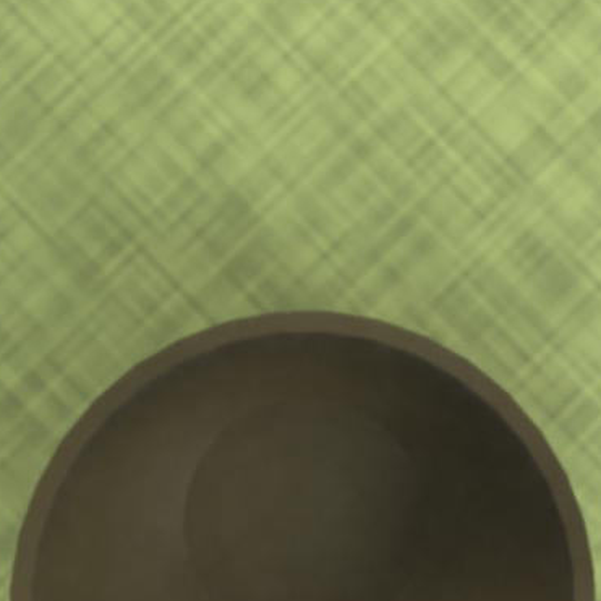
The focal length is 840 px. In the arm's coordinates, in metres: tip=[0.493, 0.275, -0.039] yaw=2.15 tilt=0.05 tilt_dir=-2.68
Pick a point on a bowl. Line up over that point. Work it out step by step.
Bowl: pixel (303, 486)
Going straight down, the gripper lands at: (310, 543)
Gap right in the image ≈ -0.001 m
Gap up in the image ≈ 0.009 m
Image right, in the arm's axes = (cos(yaw), sin(yaw)) = (cos(2.15), sin(2.15)) = (-0.547, 0.837)
Image up, in the arm's axes = (-sin(yaw), cos(yaw)) = (-0.837, -0.547)
Move = gap right * image right + gap up * image up = -0.001 * (-0.547, 0.837) + 0.009 * (-0.837, -0.547) = (-0.007, -0.006) m
Goal = tip + move = (0.493, 0.275) + (-0.007, -0.006) = (0.486, 0.269) m
Distance to move = sqrt((-0.007)^2 + (-0.006)^2) = 0.009 m
Lined up before moving (within 0.02 m)? 0.009 < 0.02, so yes
